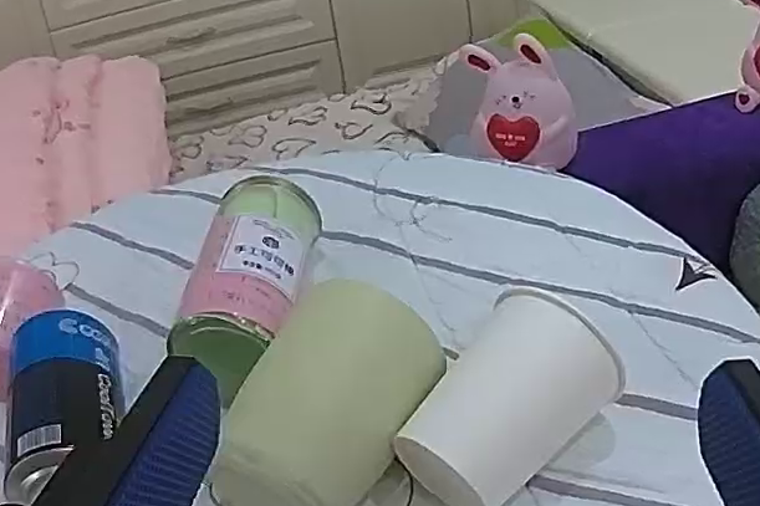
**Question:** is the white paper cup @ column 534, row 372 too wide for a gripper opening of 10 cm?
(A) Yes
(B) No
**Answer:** B

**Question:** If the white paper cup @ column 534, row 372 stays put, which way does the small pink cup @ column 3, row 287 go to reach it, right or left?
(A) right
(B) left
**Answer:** A

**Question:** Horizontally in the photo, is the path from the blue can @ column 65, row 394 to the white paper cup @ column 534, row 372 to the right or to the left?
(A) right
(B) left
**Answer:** A

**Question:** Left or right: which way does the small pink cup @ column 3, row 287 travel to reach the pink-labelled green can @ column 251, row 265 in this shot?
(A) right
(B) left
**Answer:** A

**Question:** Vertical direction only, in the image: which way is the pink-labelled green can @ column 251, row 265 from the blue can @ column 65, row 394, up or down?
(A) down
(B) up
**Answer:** B

